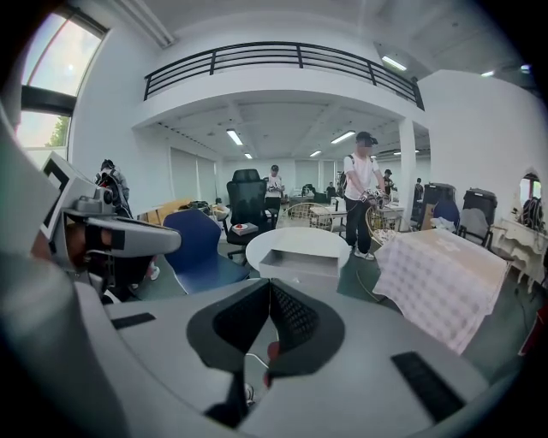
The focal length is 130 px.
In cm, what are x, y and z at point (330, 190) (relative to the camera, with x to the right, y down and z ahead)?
(272.6, -128.9, 571.3)

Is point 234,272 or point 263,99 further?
point 263,99

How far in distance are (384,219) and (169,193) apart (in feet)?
16.067

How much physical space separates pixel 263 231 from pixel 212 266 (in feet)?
2.209

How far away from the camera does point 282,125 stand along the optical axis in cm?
311.4

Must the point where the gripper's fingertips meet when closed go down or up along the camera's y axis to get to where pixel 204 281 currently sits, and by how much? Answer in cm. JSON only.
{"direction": "down", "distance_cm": 33.2}

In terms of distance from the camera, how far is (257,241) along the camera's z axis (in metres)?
0.680

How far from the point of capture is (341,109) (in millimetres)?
2101

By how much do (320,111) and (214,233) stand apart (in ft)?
10.615

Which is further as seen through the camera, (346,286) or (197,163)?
(197,163)

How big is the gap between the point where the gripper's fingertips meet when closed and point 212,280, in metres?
0.762

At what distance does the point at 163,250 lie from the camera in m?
0.103

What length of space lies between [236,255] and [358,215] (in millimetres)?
1674

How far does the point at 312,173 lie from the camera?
5.238 metres

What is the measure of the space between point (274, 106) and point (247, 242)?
2727 mm

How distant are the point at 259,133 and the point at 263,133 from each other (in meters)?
0.150

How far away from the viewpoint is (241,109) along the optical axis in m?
2.210

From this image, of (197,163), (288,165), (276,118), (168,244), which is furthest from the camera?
(288,165)

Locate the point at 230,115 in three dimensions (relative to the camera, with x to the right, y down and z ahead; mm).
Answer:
(-947, -2310, 2381)

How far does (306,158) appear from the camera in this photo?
5075 mm

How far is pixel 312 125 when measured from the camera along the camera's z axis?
3069 millimetres

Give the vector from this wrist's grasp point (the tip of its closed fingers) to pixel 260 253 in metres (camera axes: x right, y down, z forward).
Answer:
(-0.047, 0.105, 0.447)

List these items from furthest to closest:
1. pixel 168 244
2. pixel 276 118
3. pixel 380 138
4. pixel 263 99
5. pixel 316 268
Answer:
pixel 380 138, pixel 276 118, pixel 263 99, pixel 316 268, pixel 168 244

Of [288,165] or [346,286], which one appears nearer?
[346,286]

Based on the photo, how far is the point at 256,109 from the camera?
88.05 inches

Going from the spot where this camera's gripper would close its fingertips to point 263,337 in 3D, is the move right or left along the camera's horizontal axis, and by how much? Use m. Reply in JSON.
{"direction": "left", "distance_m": 0.058}

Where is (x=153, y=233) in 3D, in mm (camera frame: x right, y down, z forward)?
(-113, 15, 96)
